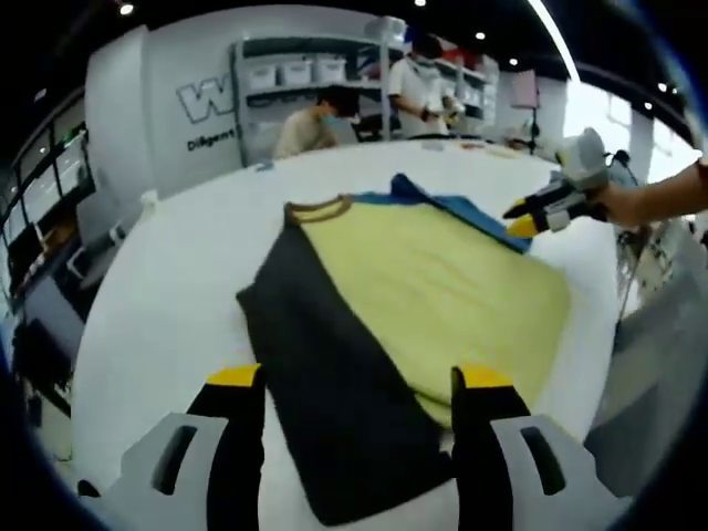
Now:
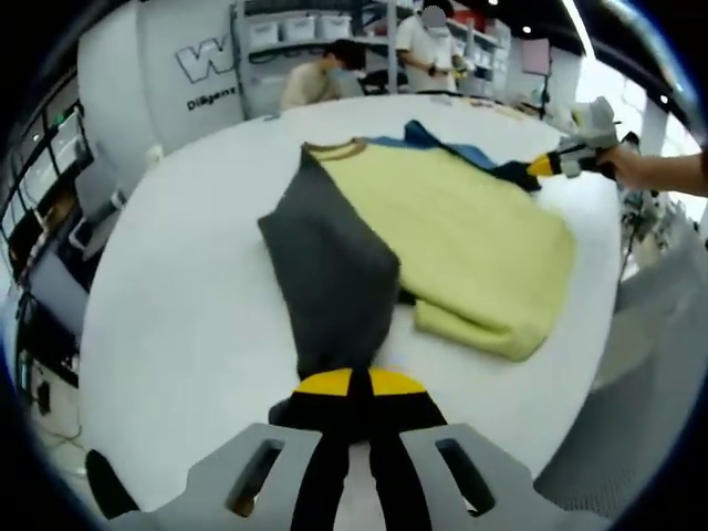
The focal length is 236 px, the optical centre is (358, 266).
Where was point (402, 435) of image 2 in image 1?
on the gripper
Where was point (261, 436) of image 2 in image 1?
on the gripper
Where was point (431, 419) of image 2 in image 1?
on the gripper
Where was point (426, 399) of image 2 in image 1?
on the gripper
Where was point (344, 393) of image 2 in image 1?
on the gripper
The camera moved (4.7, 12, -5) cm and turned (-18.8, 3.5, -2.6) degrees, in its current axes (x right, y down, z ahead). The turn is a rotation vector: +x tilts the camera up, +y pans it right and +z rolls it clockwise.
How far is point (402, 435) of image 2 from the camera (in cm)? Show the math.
Match in image 1: it moves with the camera, so can't triangulate
Depth by eye: about 5.8 cm
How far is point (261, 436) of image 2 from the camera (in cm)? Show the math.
Match in image 1: it moves with the camera, so can't triangulate
Depth by eye: about 5.4 cm
